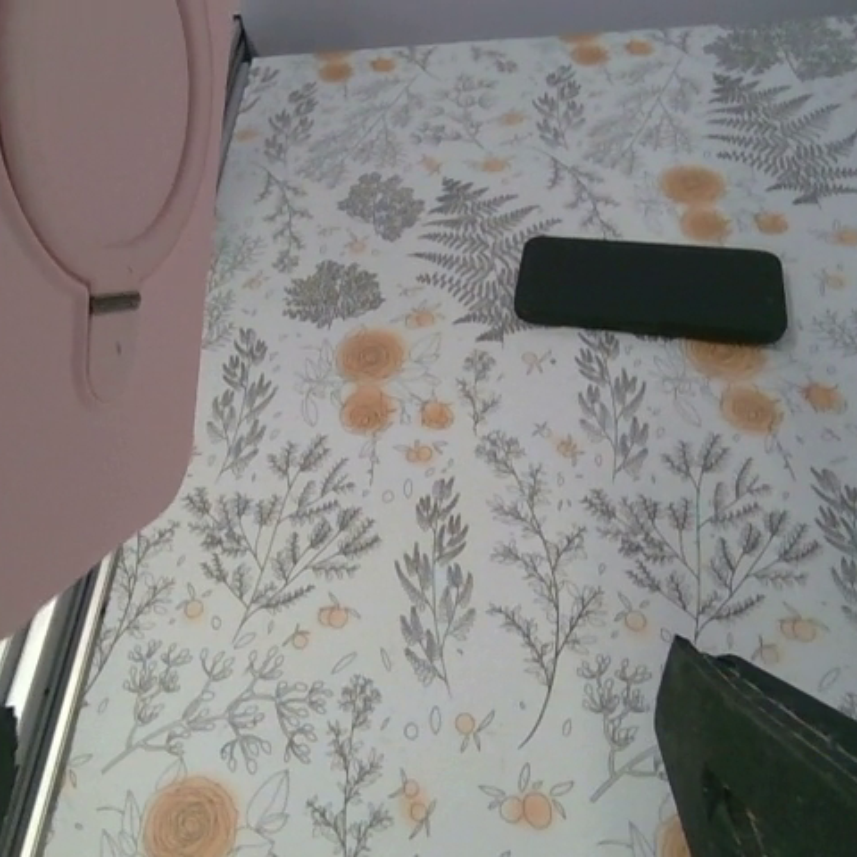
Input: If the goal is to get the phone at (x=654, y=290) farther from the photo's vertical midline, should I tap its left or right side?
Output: Left
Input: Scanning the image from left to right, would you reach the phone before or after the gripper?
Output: After
